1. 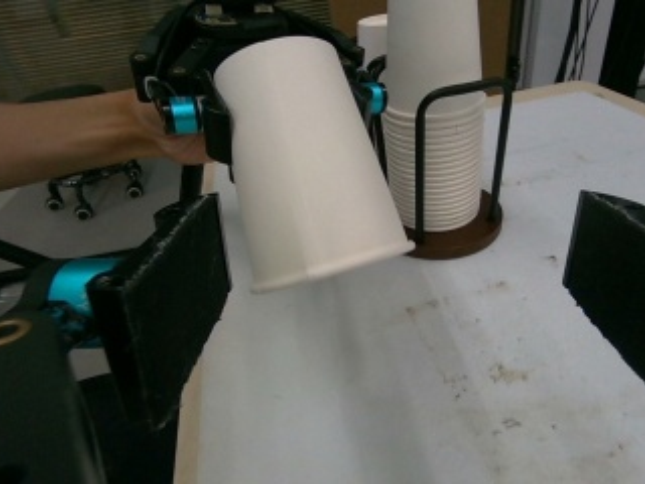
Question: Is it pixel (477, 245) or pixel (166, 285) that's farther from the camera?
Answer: pixel (477, 245)

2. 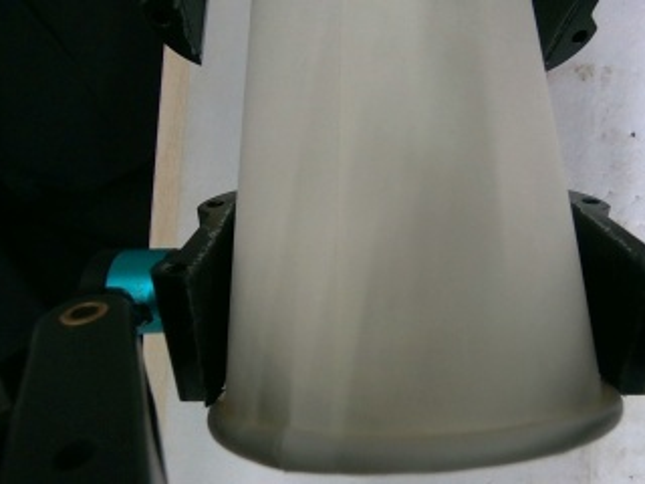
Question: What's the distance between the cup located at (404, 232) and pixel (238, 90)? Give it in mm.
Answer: 134 millimetres

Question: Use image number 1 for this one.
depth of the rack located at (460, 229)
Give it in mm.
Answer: 341 millimetres

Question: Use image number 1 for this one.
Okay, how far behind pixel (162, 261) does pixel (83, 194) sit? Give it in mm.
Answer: 2124 millimetres

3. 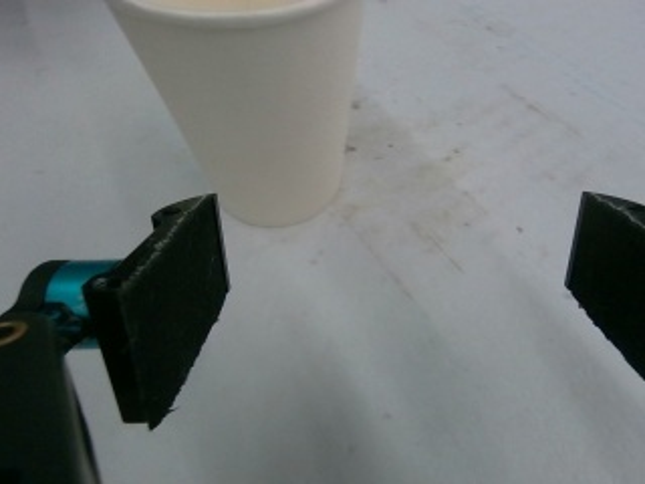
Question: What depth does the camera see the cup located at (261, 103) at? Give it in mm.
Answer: 120 millimetres

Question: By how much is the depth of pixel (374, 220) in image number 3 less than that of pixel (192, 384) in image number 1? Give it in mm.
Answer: 104 millimetres

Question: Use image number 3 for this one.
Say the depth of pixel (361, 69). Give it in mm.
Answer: 232 millimetres

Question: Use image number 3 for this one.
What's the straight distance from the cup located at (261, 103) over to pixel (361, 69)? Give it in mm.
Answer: 130 millimetres

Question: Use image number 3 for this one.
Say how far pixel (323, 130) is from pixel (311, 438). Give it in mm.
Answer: 94 millimetres

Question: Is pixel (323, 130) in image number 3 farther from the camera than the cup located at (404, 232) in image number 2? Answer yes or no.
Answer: yes

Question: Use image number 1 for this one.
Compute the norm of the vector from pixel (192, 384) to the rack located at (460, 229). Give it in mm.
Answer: 223 millimetres

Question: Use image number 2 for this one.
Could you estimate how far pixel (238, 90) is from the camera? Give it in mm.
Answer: 177 millimetres

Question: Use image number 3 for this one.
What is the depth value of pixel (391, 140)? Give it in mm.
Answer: 200 millimetres

